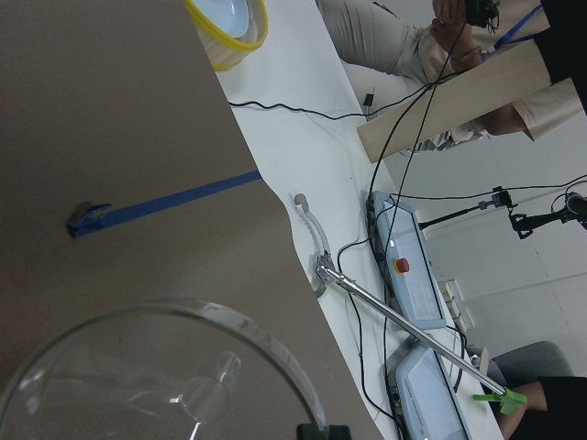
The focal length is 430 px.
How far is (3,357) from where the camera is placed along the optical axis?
21.9 cm

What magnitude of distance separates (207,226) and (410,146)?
28.09 inches

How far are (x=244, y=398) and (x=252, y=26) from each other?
60.7 cm

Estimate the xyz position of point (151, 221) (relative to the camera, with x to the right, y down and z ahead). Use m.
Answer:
(-0.107, -0.001, 0.321)

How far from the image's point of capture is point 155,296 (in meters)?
0.30

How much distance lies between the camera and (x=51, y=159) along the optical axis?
27.5 cm

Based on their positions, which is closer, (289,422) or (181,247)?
(289,422)

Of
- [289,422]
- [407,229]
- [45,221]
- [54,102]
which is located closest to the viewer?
[289,422]

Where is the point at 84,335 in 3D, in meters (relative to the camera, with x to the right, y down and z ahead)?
(-0.106, 0.057, 0.216)

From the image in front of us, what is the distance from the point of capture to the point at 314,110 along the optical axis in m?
0.87

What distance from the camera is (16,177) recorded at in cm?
25.4

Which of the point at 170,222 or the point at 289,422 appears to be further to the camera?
the point at 170,222

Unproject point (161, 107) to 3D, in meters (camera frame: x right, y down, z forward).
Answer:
(-0.114, -0.100, 0.370)

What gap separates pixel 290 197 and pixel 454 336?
63.6 centimetres

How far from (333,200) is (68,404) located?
64.1 cm

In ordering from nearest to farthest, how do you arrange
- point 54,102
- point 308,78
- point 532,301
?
point 54,102, point 308,78, point 532,301

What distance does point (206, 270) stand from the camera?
13.74 inches

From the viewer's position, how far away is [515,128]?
1.28 meters

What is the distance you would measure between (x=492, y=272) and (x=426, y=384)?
1.63m

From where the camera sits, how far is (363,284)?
2.573 ft

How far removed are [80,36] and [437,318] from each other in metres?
0.85

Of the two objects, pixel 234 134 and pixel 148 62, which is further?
pixel 234 134

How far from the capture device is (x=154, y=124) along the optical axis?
35.7cm
